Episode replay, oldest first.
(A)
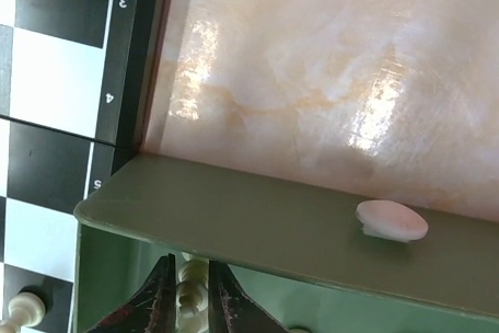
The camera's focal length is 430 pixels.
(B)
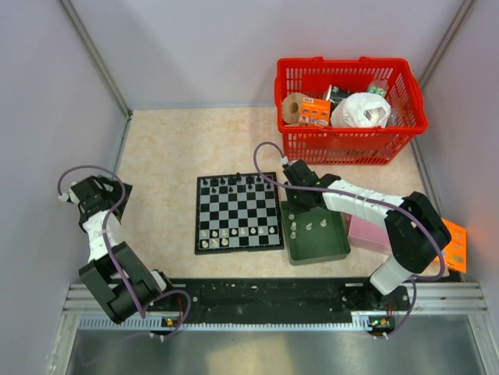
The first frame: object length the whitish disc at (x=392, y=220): 2.1 cm.
